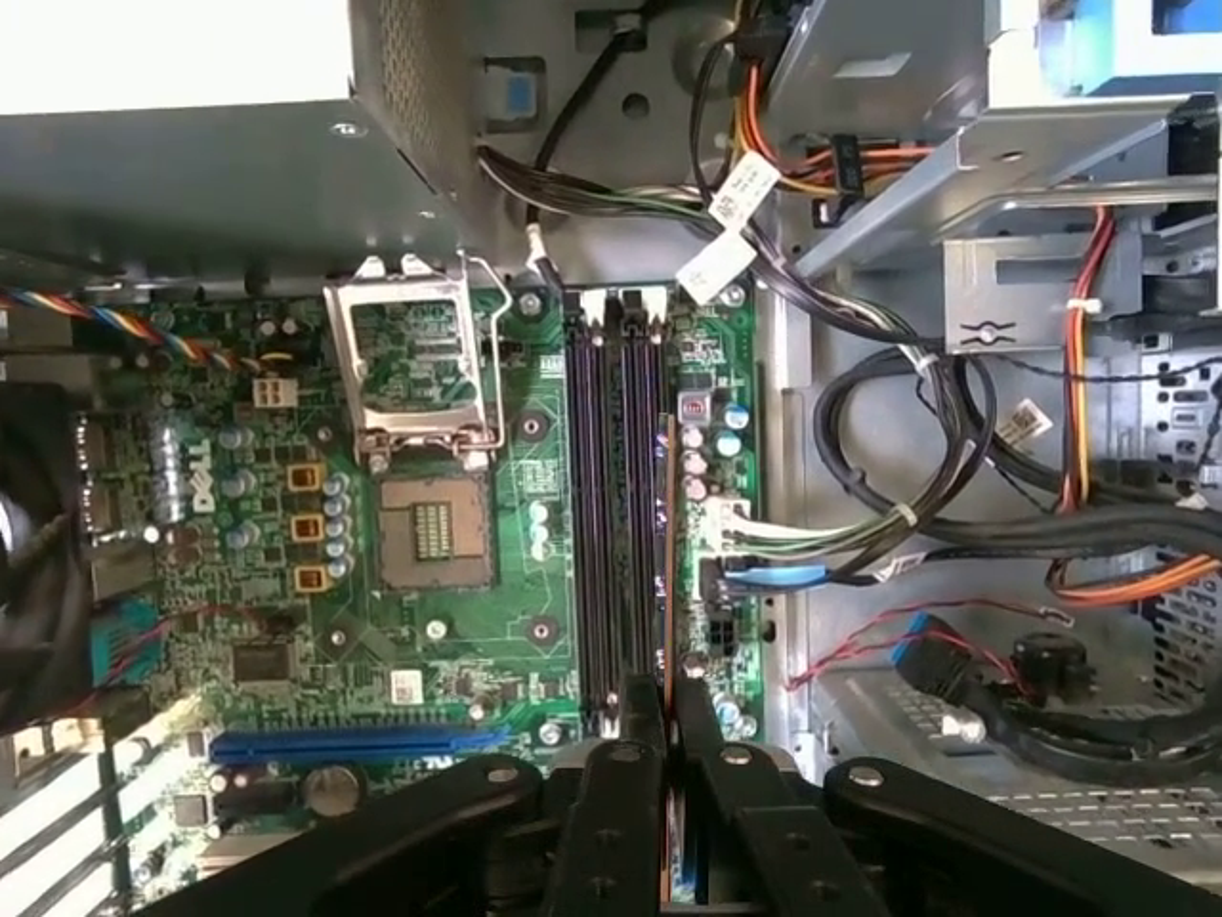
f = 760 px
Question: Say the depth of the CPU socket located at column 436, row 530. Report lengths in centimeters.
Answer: 27.3 centimeters or so.

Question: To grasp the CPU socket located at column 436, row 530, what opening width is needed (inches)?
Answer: That'd be about 1.6 inches.

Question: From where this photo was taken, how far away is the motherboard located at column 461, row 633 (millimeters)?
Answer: Close to 276 millimeters.

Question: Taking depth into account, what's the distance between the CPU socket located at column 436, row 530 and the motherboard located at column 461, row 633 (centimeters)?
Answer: 3.9 centimeters

